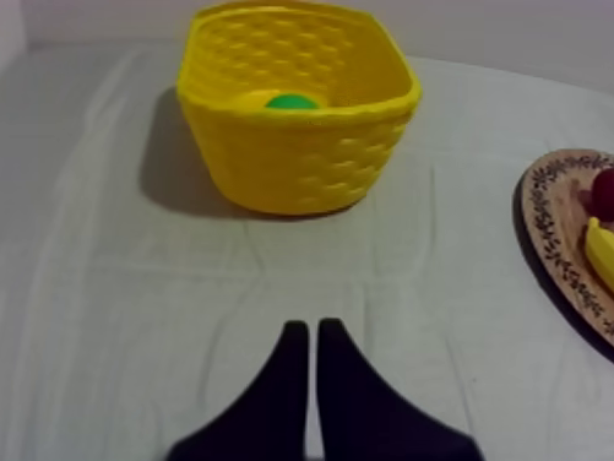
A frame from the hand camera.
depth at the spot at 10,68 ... 582 millimetres.
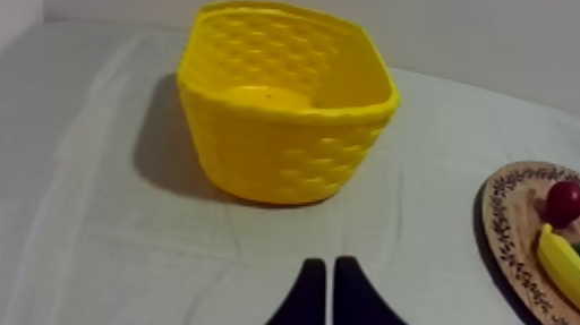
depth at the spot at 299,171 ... 369 millimetres.
